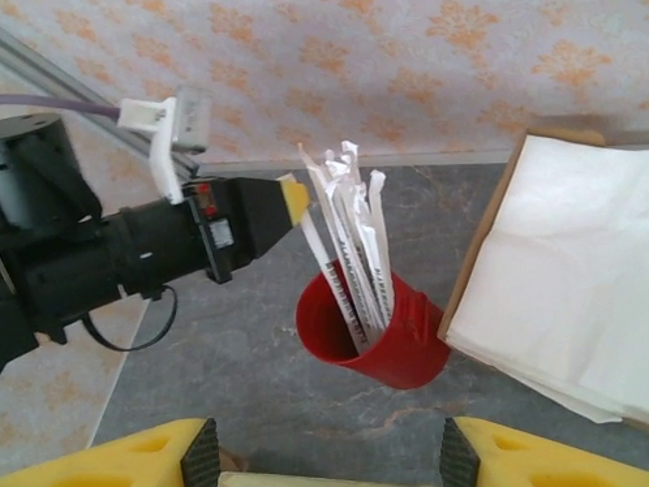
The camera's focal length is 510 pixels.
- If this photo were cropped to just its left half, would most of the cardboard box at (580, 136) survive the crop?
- No
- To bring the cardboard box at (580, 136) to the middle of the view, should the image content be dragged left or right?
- Left
